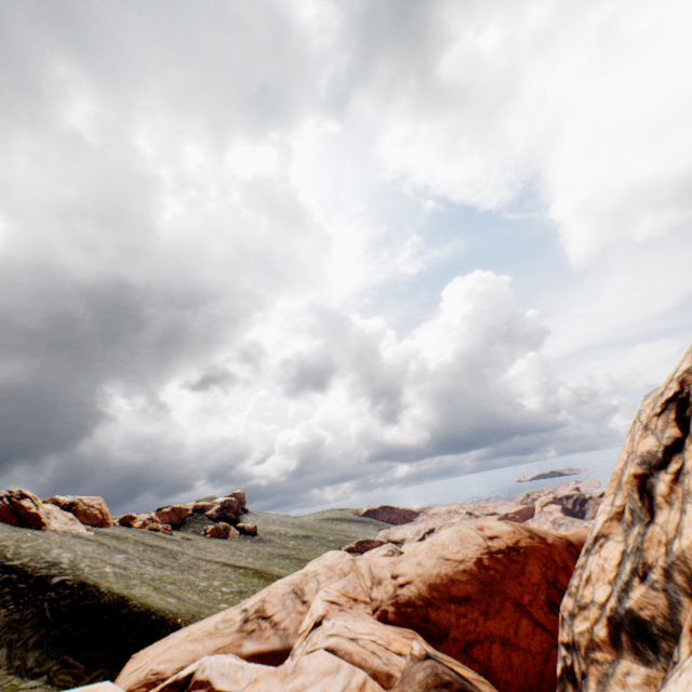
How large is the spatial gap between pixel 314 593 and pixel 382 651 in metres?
6.09

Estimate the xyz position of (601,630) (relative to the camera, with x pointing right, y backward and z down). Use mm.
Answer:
(6888, -9320, 7675)

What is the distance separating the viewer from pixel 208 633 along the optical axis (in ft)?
52.5

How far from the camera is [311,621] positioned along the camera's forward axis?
594 inches

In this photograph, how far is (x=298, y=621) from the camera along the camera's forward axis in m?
15.9

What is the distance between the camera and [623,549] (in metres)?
9.91

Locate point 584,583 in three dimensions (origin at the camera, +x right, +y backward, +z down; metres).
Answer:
(7.39, -10.72, 7.35)

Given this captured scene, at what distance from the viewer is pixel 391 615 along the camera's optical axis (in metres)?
15.3

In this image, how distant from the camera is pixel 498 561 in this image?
1608 centimetres

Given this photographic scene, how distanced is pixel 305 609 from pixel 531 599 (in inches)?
403

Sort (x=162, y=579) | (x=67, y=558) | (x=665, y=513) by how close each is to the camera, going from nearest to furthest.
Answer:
(x=665, y=513) → (x=67, y=558) → (x=162, y=579)

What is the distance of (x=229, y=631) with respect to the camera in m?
15.7

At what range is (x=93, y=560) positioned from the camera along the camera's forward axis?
31.4 m

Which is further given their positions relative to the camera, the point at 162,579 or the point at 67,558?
the point at 162,579

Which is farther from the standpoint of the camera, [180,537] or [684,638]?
[180,537]

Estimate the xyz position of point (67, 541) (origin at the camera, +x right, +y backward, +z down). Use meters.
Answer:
(-39.61, -49.22, 27.76)

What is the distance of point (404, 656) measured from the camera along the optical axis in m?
12.5

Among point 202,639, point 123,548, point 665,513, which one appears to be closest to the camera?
point 665,513

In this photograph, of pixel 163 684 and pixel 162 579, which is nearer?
pixel 163 684

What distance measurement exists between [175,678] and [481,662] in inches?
457

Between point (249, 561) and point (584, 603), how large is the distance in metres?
70.9

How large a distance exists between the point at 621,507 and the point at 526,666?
8.52 m

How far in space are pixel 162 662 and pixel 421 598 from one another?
37.9ft
